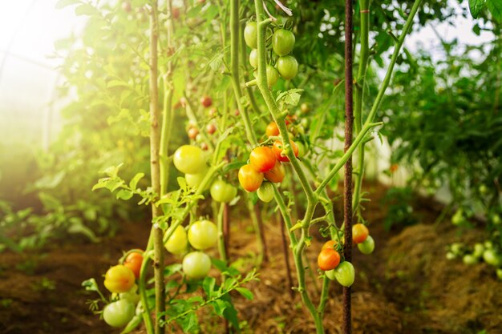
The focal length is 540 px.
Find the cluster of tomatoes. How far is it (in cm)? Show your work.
Position in the image: (123, 290)
Opposite edges: (115, 326), (131, 251)
Size in the image = √((131 − 115)² + (326 − 251)²) = 77 px
Physical size ≈ 13.0 cm
Depth = focal length × physical size ÷ size in the image = 540 × 13.0 ÷ 77 = 91.2 cm
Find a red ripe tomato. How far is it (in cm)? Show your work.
Position in the image: (119, 279)
Opposite edges: (104, 284), (133, 274)
Size in the image = √((133 − 104)² + (284 − 274)²) = 31 px
Physical size ≈ 5.0 cm
Depth = focal length × physical size ÷ size in the image = 540 × 5.0 ÷ 31 = 87.1 cm
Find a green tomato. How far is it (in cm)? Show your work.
Position in the image: (119, 313)
Opposite edges: (103, 318), (133, 307)
Size in the image = √((133 − 103)² + (318 − 307)²) = 32 px
Physical size ≈ 5.5 cm
Depth = focal length × physical size ÷ size in the image = 540 × 5.5 ÷ 32 = 92.8 cm
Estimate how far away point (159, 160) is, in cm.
92.1
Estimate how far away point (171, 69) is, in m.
0.893
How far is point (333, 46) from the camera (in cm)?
99.9
